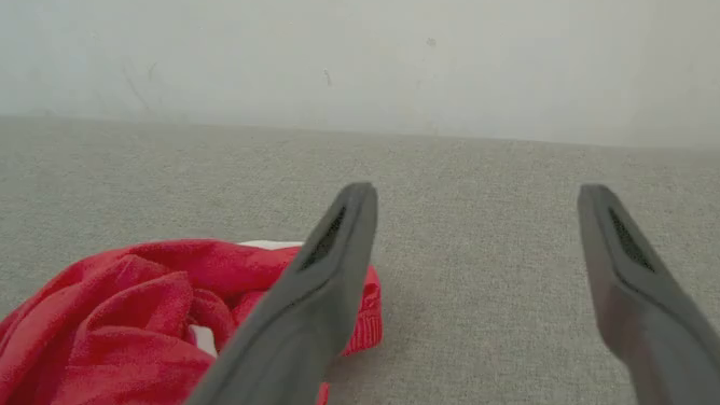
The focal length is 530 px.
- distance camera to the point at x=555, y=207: 343 mm
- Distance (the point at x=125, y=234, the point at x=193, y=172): 82 mm
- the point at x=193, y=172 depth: 449 mm
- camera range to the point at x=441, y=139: 460 mm
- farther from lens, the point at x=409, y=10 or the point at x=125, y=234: the point at x=409, y=10
